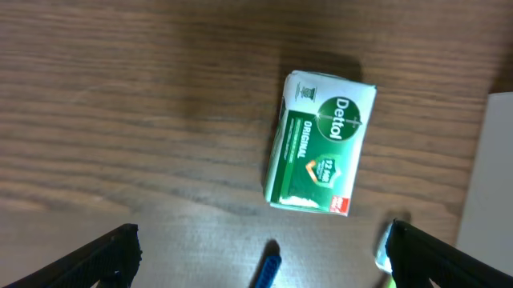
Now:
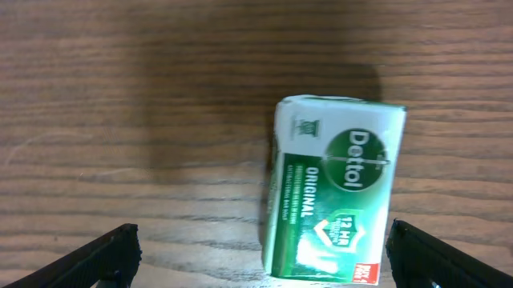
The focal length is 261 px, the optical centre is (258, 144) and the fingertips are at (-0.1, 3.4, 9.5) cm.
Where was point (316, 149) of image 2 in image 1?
[312, 108]
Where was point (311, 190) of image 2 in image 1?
[305, 138]
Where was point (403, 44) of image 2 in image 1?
[380, 45]
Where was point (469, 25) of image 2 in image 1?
[428, 37]
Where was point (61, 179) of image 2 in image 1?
[112, 121]
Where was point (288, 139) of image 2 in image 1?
[293, 100]
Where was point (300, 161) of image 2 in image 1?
[300, 116]
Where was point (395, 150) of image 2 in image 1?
[367, 117]
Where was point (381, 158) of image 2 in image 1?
[357, 119]
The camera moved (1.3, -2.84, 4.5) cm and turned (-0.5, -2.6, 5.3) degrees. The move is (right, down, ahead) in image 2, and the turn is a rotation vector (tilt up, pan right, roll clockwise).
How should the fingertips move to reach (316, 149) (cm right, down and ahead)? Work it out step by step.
In image 1: (312, 108)
Lens distortion: small
Without the rotation = (312, 108) rotated by (0.5, 2.6, -5.3) degrees = (321, 100)
Shift in y = 100 - 149 = -49 px
Pixels from centre = 100 - 144 = -44 px
Depth = (focal length * move down - pixels from centre * move ahead) / shift = (261 * (-2.84) - (-44) * 4.5) / (-49) = (-741.24 - (-198)) / (-49) = -543.24 / (-49) = 11.1 cm
Right of the camera = (x - centre x) * depth / focal length = (316 - 258) * 11.1 / 261 = 2.5 cm
Down from the camera = (y - centre y) * depth / focal length = (149 - 144) * 11.1 / 261 = 0.2 cm
Offset = (right, down, depth) - fingertips = (2.5, 0.2, 11.1) - (-0.1, 3.4, 9.5) = (2.6, -3.2, 1.6) cm
Between the fingers? no
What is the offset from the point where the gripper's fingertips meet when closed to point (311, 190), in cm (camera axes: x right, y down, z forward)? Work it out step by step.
In image 1: (305, 138)
Lens distortion: small
Without the rotation = (305, 138) rotated by (0.5, 2.6, -5.3) degrees = (316, 131)
Shift in y = 131 - 190 = -59 px
Pixels from centre = 131 - 144 = -13 px
Depth = (focal length * move down - pixels from centre * move ahead) / shift = (261 * (-2.84) - (-13) * 4.5) / (-59) = (-741.24 - (-58.5)) / (-59) = -682.74 / (-59) = 11.6 cm
Right of the camera = (x - centre x) * depth / focal length = (311 - 258) * 11.6 / 261 = 2.4 cm
Down from the camera = (y - centre y) * depth / focal length = (190 - 144) * 11.6 / 261 = 2.0 cm
Offset = (right, down, depth) - fingertips = (2.4, 2.0, 11.6) - (-0.1, 3.4, 9.5) = (2.5, -1.4, 2.1) cm
Between the fingers? no
